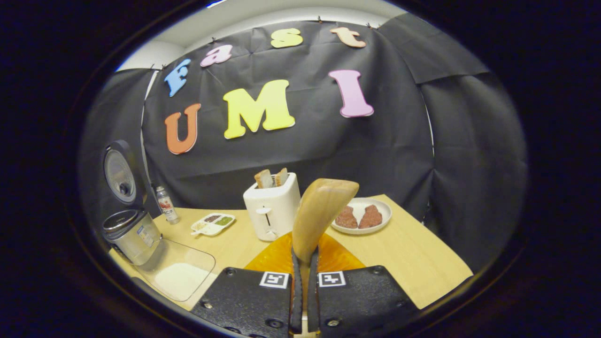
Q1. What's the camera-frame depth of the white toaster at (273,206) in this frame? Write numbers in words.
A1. Fourteen inches

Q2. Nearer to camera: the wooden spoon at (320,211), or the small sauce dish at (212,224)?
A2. The wooden spoon

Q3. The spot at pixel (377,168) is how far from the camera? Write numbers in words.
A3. Twenty-seven inches

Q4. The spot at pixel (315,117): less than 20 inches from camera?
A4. No

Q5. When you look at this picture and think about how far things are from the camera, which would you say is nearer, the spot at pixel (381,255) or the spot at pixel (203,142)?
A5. The spot at pixel (381,255)

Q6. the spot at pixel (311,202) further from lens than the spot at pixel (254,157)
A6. No

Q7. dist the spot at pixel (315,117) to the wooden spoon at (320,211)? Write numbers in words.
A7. Twenty-five inches

